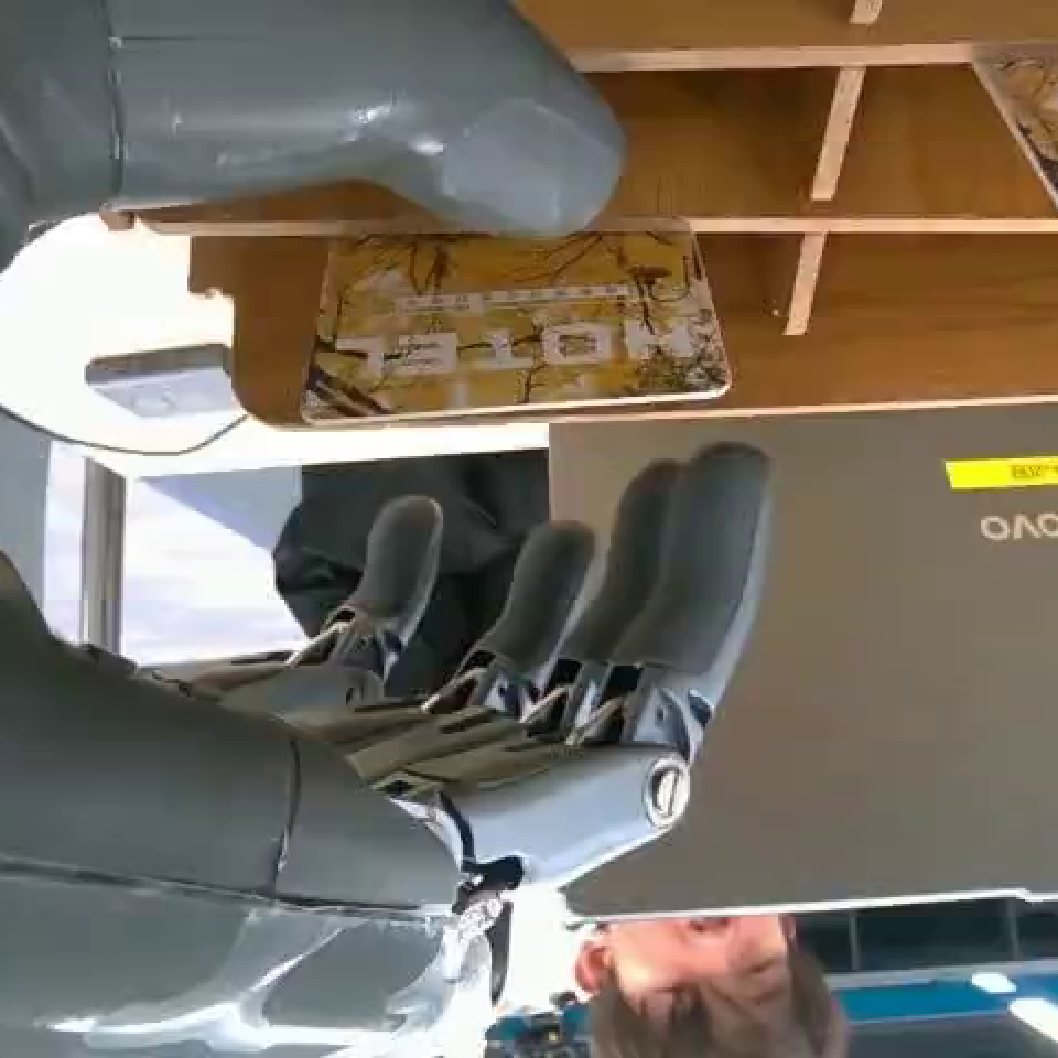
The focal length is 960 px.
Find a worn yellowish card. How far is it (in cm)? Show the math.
Location: (474, 325)
Edge pixels: (318, 332), (712, 308)
Size in the image = sqrt((712 - 318)^2 + (332 - 308)^2) = 395 px
Physical size ≈ 5.2 cm
Distance = focal length * physical size / size in the image = 960 * 5.2 / 395 = 12.6 cm
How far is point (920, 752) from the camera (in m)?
0.282
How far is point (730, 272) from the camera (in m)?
0.168
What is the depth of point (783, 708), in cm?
29.0
